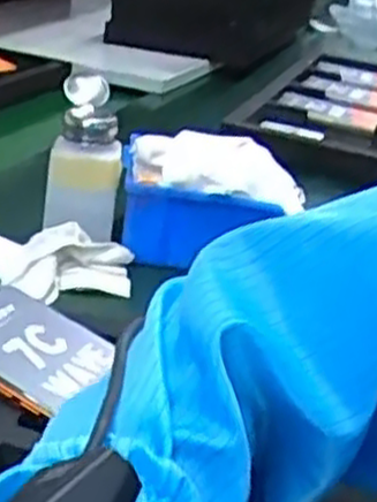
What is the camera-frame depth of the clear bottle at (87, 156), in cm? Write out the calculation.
Edge pixels: (102, 75), (79, 225)
True size parallel to the image plane ≈ 11.0 cm
Size in pixels = √((102 - 79)² + (225 - 75)²) = 152 px
Focal length ≈ 880 px
Distance from the camera = focal length · true size / size in pixels = 880 · 11.0 / 152 = 63.7 cm
